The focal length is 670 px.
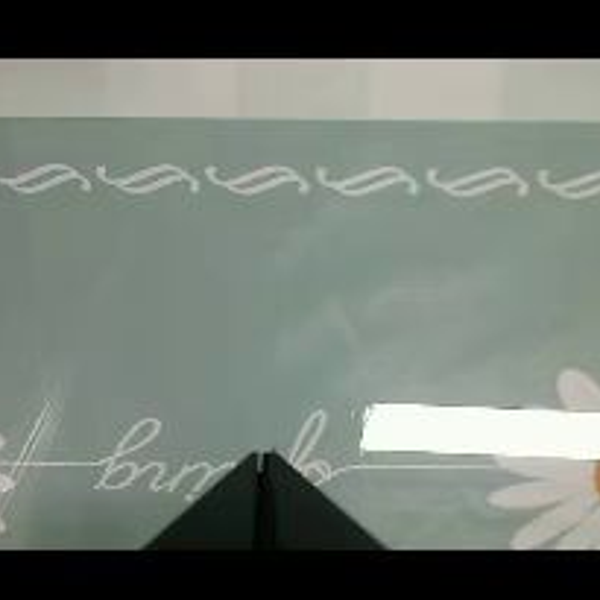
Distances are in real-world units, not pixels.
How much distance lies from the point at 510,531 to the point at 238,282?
17.7cm

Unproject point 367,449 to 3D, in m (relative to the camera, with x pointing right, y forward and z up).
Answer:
(0.029, 0.291, -0.065)

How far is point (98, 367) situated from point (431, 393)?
0.138 m

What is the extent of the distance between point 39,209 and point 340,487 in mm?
173

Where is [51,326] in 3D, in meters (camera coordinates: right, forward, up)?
(-0.098, 0.260, -0.010)

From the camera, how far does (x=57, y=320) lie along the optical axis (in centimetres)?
25.9

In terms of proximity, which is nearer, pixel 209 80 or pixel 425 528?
pixel 209 80

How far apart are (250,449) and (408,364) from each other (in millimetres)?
77

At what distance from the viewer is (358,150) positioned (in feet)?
0.787

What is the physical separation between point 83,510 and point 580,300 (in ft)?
0.760

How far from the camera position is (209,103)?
230 mm

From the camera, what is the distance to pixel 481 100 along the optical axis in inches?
9.26

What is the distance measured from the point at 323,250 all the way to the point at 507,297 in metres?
0.075

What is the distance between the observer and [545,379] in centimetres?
28.3

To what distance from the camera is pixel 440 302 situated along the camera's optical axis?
0.266m

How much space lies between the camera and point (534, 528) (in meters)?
0.314

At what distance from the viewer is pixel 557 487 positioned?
305mm

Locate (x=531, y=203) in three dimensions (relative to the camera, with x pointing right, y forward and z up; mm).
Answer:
(83, 251, 35)

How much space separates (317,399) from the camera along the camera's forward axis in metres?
0.279
